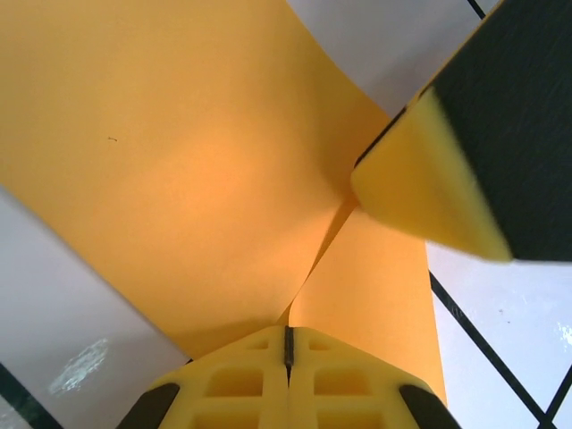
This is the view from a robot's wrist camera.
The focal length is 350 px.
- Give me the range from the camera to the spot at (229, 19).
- 4.2 inches
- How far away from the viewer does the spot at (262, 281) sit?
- 3.8 inches
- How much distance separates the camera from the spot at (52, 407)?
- 3.1 inches
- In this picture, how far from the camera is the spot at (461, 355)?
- 4.5 inches
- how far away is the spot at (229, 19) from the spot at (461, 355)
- 5.1 inches
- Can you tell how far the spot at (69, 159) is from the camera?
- 3.4 inches
